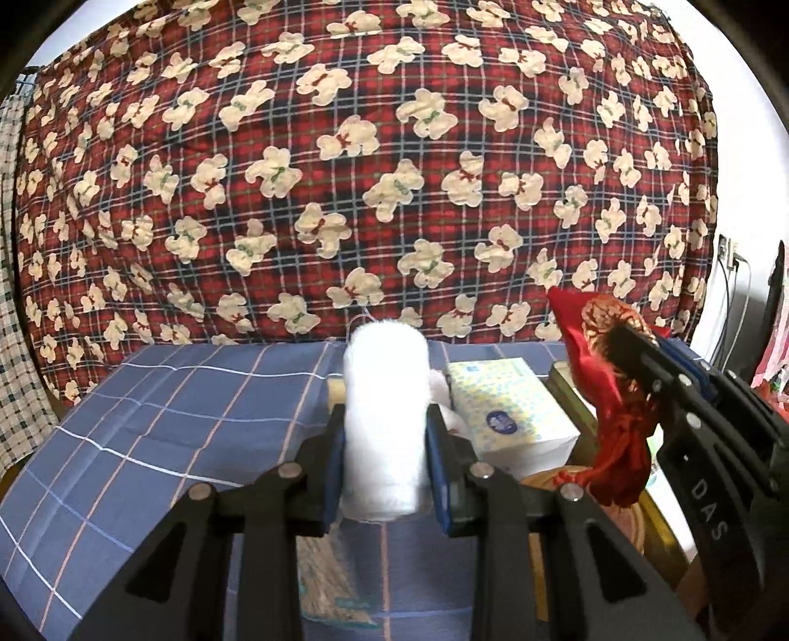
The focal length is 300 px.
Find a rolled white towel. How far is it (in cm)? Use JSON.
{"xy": [385, 424], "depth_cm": 9.8}
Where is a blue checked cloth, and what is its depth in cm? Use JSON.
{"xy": [173, 419], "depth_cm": 27.3}
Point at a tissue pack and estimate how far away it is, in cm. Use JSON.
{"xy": [508, 409], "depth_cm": 23.0}
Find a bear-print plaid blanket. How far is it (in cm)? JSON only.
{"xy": [370, 173], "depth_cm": 33.4}
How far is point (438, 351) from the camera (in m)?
0.42
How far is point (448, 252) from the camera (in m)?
0.39
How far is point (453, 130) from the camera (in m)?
0.31
